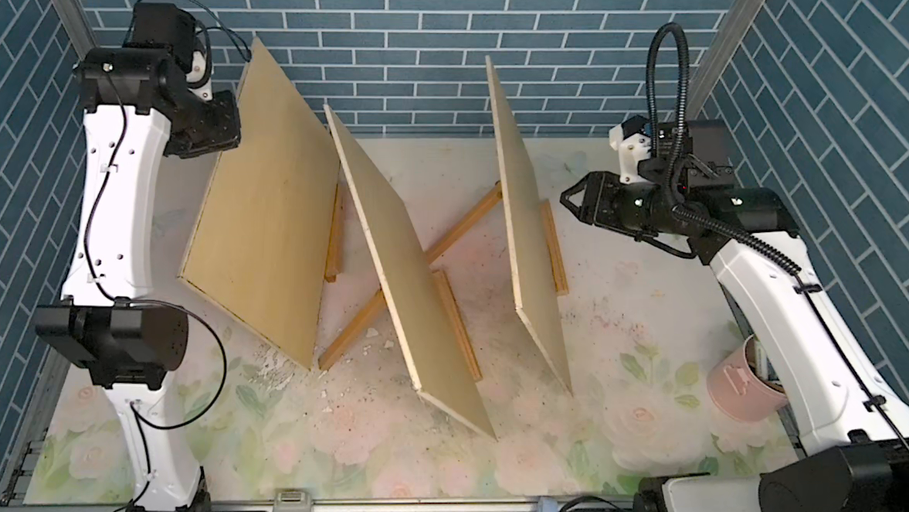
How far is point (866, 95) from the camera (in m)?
0.779
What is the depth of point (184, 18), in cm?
62.1
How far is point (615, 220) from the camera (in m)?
0.695
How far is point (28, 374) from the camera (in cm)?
90.7
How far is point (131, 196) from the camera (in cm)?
50.3
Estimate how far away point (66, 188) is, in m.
1.021
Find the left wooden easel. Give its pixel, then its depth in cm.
(334, 258), 96.7 cm
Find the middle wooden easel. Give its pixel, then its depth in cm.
(337, 261), 96.3 cm
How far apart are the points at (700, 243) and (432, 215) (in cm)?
59.2
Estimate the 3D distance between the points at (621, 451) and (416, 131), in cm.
72.4
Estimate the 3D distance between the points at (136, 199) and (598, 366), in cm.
74.9
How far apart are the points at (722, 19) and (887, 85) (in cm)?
35.9
